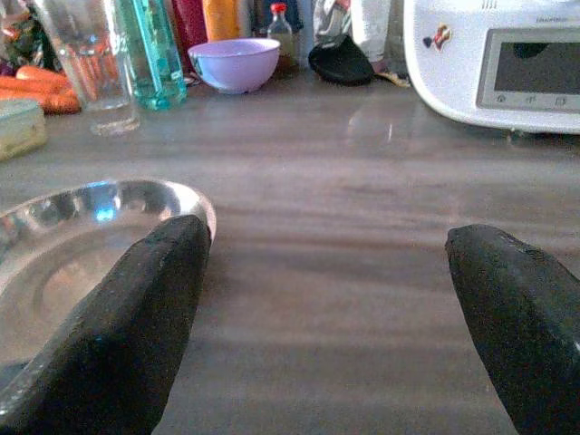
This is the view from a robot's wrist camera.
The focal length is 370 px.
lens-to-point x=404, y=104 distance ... 45 centimeters
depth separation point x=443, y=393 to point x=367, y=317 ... 3 centimeters
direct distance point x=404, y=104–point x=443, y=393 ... 38 centimeters
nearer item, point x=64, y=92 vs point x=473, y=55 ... Point x=473, y=55
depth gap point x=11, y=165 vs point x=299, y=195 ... 8 centimeters
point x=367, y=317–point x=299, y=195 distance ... 12 centimeters
